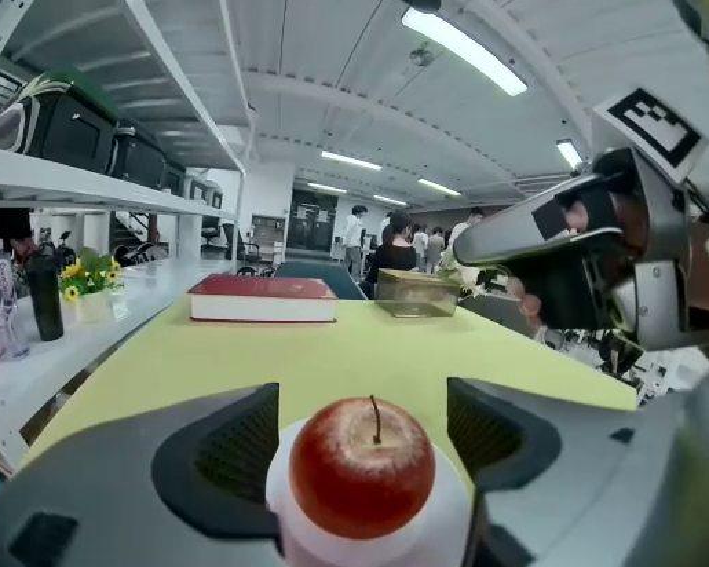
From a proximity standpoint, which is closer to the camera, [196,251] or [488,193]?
[196,251]

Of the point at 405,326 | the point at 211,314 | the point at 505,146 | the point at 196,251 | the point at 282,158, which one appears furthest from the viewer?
the point at 282,158

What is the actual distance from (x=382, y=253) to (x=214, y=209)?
3.862ft

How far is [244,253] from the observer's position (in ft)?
10.968

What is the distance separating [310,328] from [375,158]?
4965 millimetres

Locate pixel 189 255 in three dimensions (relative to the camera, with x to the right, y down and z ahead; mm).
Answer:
(-1605, -271, 1734)

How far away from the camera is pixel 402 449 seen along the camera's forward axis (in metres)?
0.079

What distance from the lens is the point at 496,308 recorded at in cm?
68.2

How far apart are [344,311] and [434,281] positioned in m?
0.231

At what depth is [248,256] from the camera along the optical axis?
11.549ft

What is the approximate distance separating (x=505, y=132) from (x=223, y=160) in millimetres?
3548

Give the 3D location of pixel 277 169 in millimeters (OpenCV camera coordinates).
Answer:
(-2046, -2981, 4941)

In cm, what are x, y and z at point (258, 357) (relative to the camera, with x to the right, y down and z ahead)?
(-13.0, 9.9, 26.0)

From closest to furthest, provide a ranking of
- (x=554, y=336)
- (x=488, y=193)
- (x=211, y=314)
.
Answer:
(x=211, y=314)
(x=554, y=336)
(x=488, y=193)

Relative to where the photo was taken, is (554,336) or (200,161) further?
(554,336)

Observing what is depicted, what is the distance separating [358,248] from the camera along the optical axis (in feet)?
14.139

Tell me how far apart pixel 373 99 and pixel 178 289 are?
3.124m

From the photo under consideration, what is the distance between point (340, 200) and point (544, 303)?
230.68 inches

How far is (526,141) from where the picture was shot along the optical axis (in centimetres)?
218.2

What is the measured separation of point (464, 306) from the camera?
0.718 metres

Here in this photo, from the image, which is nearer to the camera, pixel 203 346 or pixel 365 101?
pixel 203 346

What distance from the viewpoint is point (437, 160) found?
3725 millimetres

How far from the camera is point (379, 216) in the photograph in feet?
18.282
